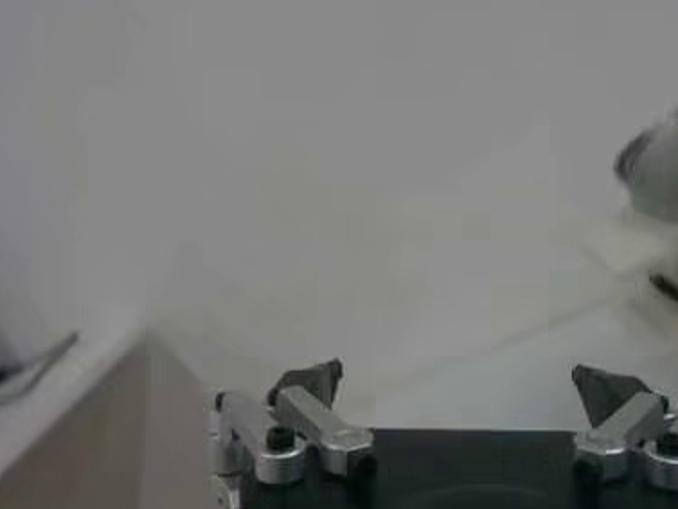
1. How far is it from the surface at (285, 29) over to the surface at (666, 229), in millimeters?
445 millimetres
2. How far is it from the surface at (44, 394) over to the surface at (160, 364), in millimeters?
156 millimetres
3. How far is it from the surface at (175, 231) over to the surface at (330, 285), in millimeters?
179 millimetres
4. What depth would a depth sensor at the camera report for the surface at (139, 398), in millimeters?
751 millimetres
